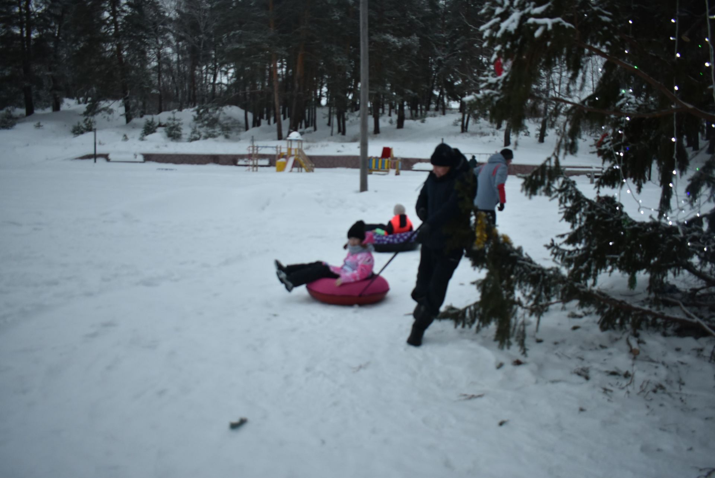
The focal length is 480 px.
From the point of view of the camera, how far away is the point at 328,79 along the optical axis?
33344mm

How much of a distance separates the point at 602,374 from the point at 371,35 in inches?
1197

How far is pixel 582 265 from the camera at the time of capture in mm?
4148

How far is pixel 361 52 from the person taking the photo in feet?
46.9

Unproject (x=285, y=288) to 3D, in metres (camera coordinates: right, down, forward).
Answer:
(-0.88, 0.60, 5.89)

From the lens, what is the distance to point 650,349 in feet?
13.3

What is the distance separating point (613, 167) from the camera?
187 inches

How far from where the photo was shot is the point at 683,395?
11.3ft

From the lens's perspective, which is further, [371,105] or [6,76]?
[371,105]

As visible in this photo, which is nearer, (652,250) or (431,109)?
(652,250)

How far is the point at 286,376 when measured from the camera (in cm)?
383

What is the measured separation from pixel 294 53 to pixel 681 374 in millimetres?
31348

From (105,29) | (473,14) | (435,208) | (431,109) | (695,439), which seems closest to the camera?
(695,439)

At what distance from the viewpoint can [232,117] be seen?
41.9 m

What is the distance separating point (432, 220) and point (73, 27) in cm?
3863

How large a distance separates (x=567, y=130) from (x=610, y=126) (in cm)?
82

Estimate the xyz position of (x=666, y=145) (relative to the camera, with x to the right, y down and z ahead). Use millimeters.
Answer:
(2653, -799, 4125)

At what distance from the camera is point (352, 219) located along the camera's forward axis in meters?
11.3

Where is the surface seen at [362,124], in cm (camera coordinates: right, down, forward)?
(15, -348, 1459)

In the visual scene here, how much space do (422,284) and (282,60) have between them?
3208 centimetres

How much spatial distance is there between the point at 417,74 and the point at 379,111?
617 inches

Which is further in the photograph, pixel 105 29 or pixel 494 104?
pixel 105 29

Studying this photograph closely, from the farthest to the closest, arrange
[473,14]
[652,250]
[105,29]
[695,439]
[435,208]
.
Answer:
1. [105,29]
2. [473,14]
3. [435,208]
4. [652,250]
5. [695,439]
